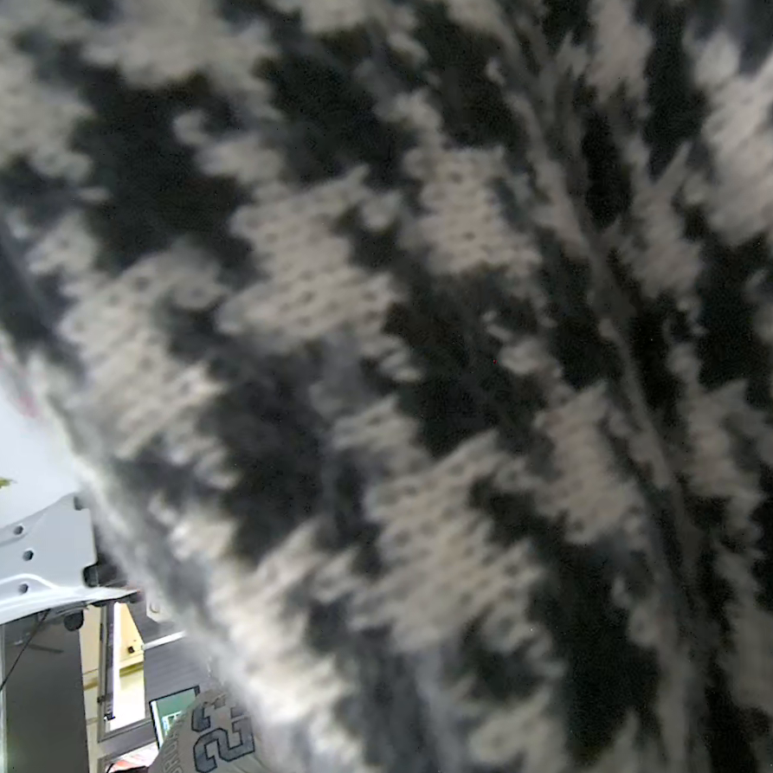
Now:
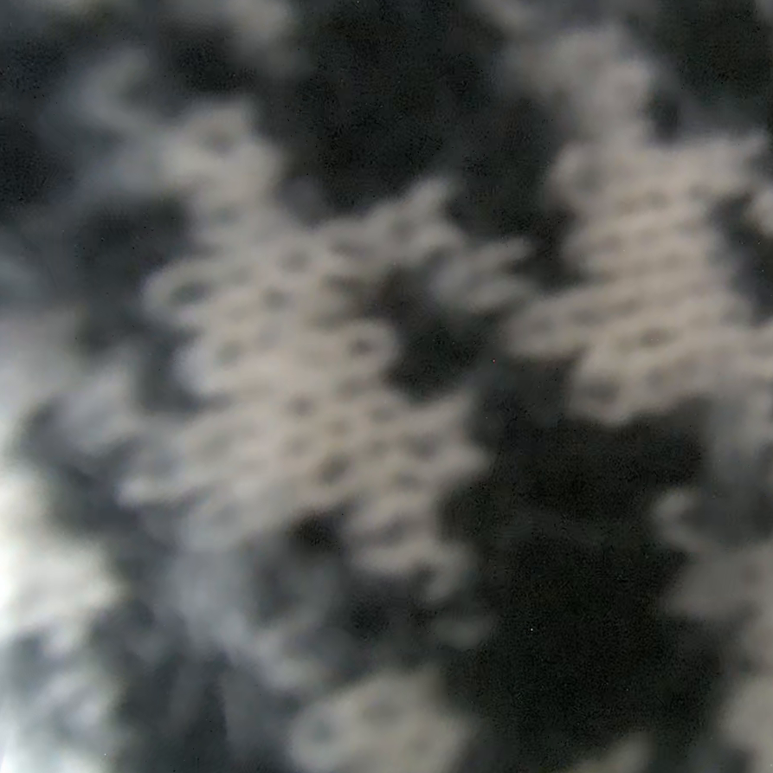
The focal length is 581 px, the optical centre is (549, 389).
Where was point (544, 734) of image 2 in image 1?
moved
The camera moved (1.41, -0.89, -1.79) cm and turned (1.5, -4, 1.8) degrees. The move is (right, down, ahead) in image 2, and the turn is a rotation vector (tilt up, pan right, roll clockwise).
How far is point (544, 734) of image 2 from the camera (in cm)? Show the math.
Same point in image 1: it moved, so can't triangulate
Estimated depth ≈ 5.4 cm
